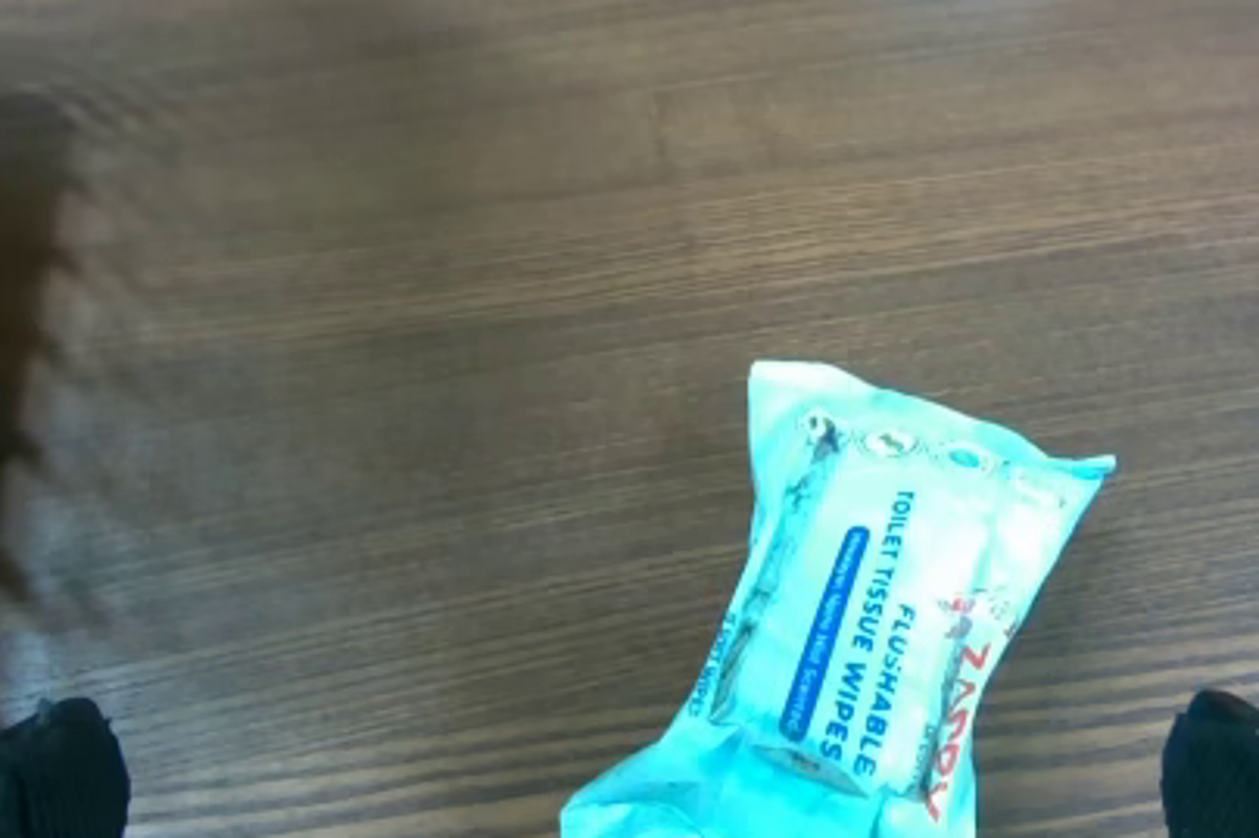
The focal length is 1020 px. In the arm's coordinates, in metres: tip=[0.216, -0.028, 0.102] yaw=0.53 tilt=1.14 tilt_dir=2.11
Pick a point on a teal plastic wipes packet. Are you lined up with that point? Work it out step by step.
Teal plastic wipes packet: at (805, 771)
Spot straight below the gripper: below the picture
Error right in the picture: about 0.026 m
Error up in the picture: about 0.024 m
Picture right, in the arm's axes = (cos(yaw), sin(yaw)) = (cos(0.53), sin(0.53)) = (0.863, 0.506)
Picture up, in the arm's axes = (-sin(yaw), cos(yaw)) = (-0.506, 0.863)
Move = error right * picture right + error up * picture up = 0.026 * (0.863, 0.506) + 0.024 * (-0.506, 0.863) = (0.010, 0.034) m
Target = tip + move = (0.216, -0.028) + (0.010, 0.034) = (0.226, 0.006) m
Distance to move = sqrt(0.010^2 + 0.034^2) = 0.035 m
Lined up (within 0.02 m)? 0.035 >= 0.02, so no
